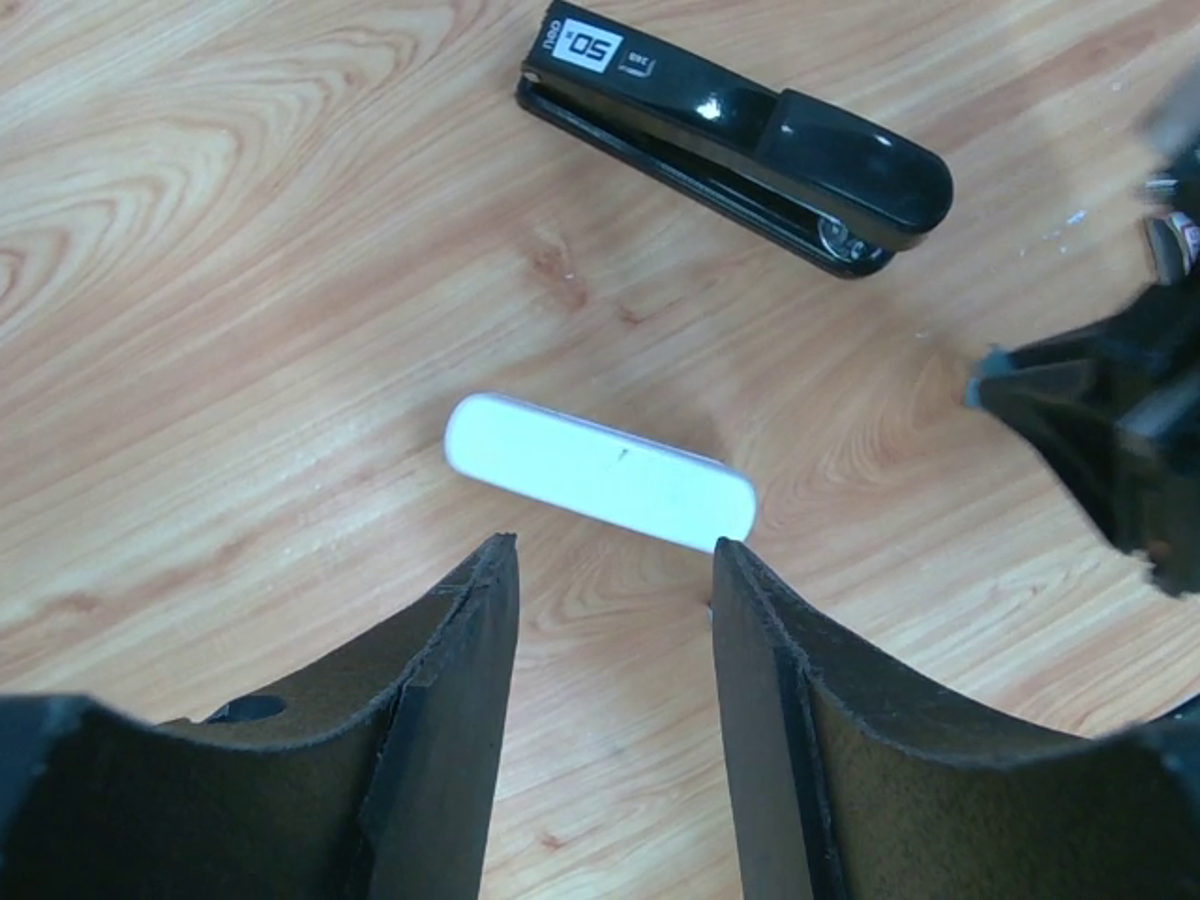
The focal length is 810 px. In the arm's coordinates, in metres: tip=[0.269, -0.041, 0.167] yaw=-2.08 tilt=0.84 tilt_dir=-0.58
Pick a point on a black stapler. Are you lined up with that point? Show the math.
Black stapler: at (801, 169)
Spot straight below the gripper: (583, 492)
Offset right in the image: about 0.065 m
Offset up in the image: about 0.103 m
Image right, in the arm's axes = (cos(yaw), sin(yaw)) = (cos(-2.08), sin(-2.08)) = (-0.487, -0.873)
Image up, in the arm's axes = (-sin(yaw), cos(yaw)) = (0.873, -0.487)
Move = offset right * image right + offset up * image up = 0.065 * (-0.487, -0.873) + 0.103 * (0.873, -0.487) = (0.058, -0.107) m
New position = tip + move = (0.269, -0.041) + (0.058, -0.107) = (0.327, -0.148) m
Distance to move = sqrt(0.058^2 + (-0.107)^2) = 0.122 m
Lined up (within 0.02 m)? 0.122 >= 0.02, so no
